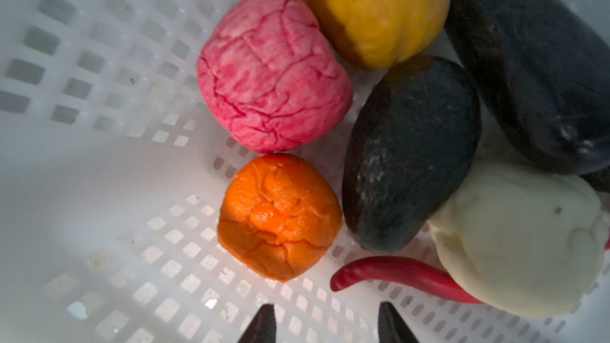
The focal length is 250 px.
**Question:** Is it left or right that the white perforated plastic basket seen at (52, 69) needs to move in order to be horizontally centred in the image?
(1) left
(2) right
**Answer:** 2

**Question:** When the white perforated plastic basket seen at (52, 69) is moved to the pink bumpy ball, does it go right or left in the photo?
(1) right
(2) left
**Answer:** 1

